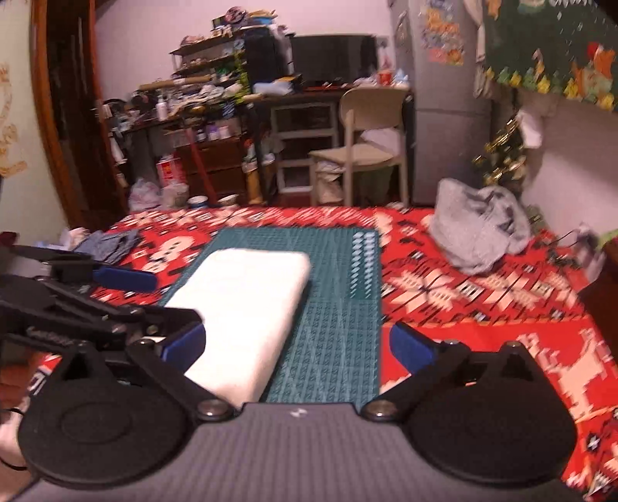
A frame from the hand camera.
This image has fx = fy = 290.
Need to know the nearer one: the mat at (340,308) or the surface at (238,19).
mat at (340,308)
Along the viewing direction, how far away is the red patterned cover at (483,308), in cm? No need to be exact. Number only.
29
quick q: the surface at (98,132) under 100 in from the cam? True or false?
True.
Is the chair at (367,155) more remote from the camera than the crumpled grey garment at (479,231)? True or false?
True.
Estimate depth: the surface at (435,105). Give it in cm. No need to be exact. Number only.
132
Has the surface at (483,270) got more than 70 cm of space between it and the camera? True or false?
False.
